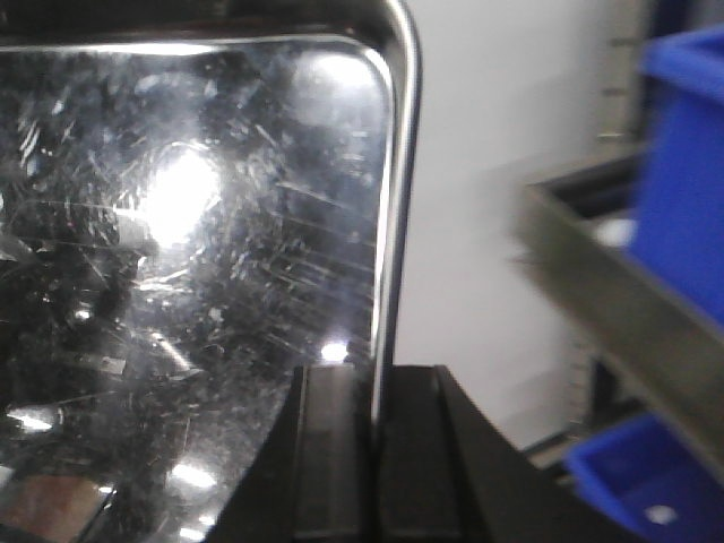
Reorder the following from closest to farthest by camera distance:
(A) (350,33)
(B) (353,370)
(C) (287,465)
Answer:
(C) (287,465), (B) (353,370), (A) (350,33)

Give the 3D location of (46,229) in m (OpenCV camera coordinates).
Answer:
(-0.098, -0.007, 0.175)

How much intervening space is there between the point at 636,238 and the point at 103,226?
1.290 ft

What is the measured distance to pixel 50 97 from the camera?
17.3cm

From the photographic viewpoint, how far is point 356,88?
0.513 ft

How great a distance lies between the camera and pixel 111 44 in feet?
0.556

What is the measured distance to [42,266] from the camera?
0.177m

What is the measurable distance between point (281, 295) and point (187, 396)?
0.146 ft

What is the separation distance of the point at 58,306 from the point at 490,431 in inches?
5.75

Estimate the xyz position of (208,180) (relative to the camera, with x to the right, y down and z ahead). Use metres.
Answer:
(-0.046, -0.022, 0.170)

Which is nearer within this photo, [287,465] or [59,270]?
[287,465]

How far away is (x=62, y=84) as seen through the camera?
0.567 feet

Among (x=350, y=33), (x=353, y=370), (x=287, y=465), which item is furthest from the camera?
(x=350, y=33)

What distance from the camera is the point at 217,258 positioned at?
17.2 centimetres

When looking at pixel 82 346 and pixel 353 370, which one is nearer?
pixel 353 370

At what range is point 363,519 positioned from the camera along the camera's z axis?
0.075 m

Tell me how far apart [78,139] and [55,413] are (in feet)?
0.278

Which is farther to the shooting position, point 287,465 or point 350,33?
point 350,33

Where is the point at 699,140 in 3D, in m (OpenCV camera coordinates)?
(0.215, -0.071, 0.357)

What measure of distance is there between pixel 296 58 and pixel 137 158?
5.9 cm

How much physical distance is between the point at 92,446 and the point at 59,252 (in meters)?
0.061

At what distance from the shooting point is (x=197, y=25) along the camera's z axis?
0.164 m

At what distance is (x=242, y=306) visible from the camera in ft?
0.561
